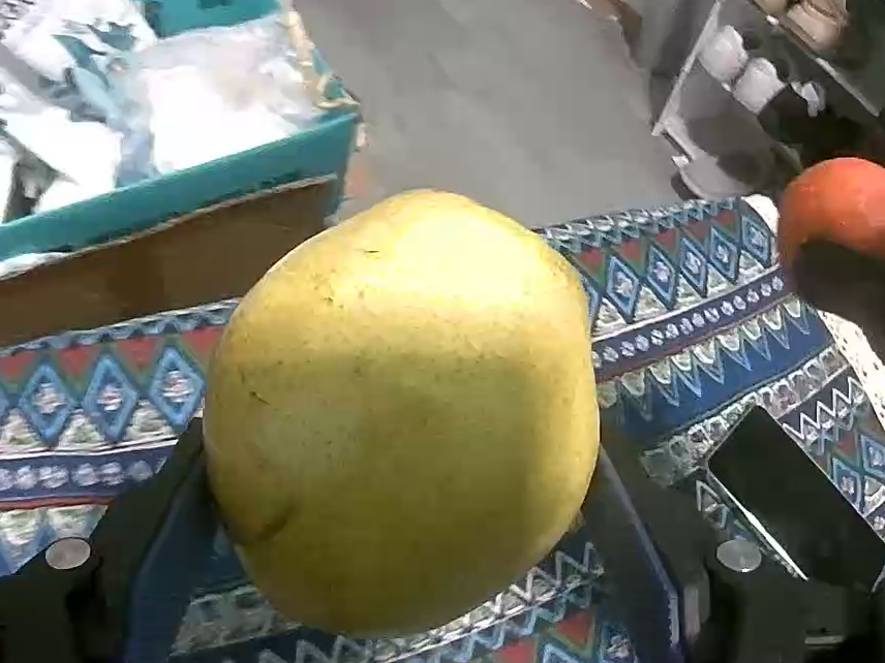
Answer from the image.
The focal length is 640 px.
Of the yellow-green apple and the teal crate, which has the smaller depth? yellow-green apple
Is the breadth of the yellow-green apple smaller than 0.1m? Yes
